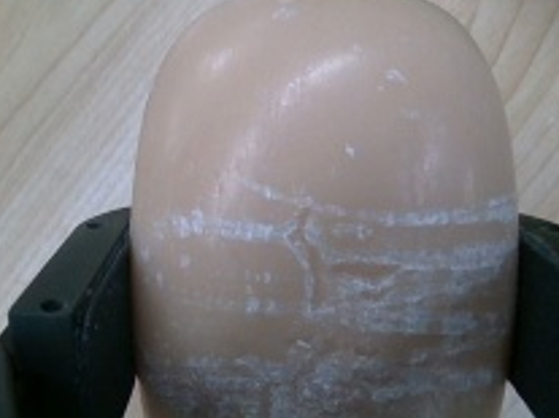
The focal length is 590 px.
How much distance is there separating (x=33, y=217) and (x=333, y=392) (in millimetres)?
120

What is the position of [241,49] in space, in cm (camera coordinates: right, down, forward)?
(-0.5, -2.2, 8.1)

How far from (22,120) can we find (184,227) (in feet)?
0.36

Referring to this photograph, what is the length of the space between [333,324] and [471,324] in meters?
0.02

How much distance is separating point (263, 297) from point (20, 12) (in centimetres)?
13.3

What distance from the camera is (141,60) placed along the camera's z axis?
0.17m

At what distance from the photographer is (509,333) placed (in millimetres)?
90

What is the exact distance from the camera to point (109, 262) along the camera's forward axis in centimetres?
8.4

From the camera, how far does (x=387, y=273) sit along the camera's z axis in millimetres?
78

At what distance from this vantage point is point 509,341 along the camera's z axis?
0.09m

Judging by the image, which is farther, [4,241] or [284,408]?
[4,241]

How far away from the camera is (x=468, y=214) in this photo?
8.1cm

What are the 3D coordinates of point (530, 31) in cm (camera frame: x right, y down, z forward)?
(6.7, -4.8, 16.2)

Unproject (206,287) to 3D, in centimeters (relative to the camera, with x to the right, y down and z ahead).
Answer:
(-1.0, 1.1, 7.9)

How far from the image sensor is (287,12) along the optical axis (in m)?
0.08

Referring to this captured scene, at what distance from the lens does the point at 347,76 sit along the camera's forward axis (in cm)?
7.8

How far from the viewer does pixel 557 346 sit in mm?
81

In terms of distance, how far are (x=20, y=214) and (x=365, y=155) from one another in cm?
12.5

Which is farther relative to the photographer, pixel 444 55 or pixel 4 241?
pixel 4 241
